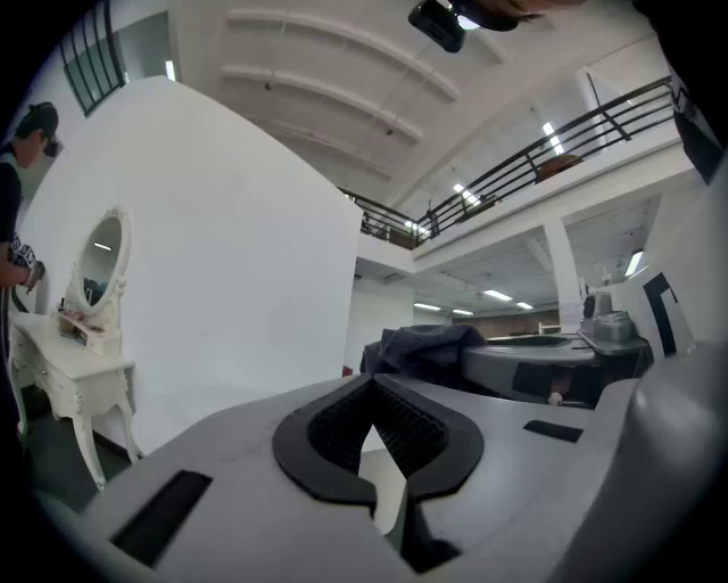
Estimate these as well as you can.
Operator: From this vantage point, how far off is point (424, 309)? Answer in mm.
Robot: about 5663 mm
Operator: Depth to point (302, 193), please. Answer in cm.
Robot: about 103.0 cm
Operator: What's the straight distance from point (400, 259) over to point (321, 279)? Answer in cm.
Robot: about 249.5 cm
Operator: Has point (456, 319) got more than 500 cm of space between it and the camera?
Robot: yes
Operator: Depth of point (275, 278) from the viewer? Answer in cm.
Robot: about 88.9 cm
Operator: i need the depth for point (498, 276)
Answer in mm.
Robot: about 3333 mm
